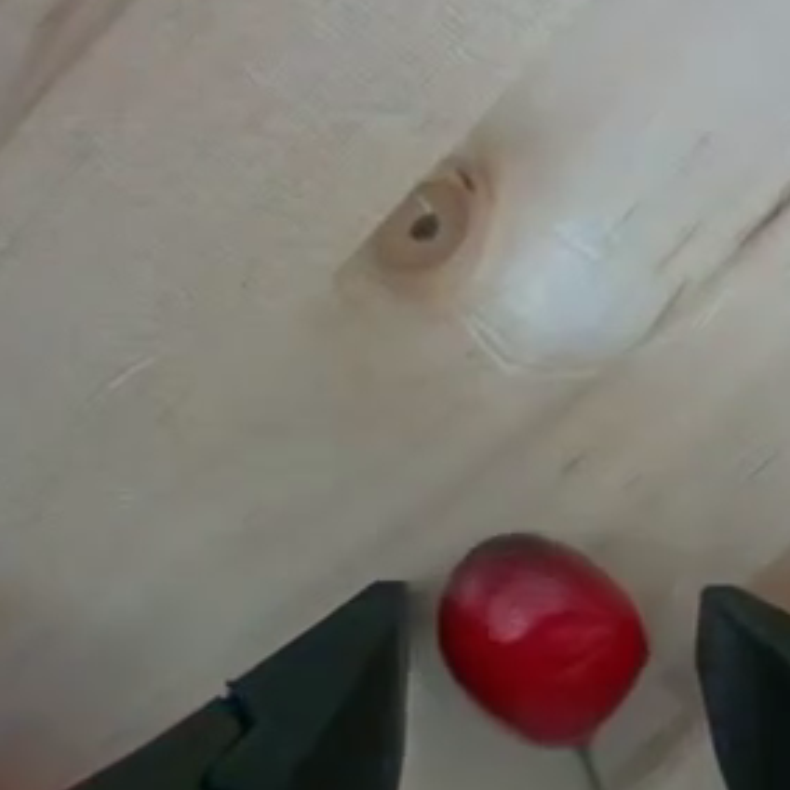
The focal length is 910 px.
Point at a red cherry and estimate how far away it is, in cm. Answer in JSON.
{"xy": [545, 637], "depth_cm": 9.7}
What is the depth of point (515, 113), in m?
0.102
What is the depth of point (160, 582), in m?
0.109
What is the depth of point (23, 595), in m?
0.107
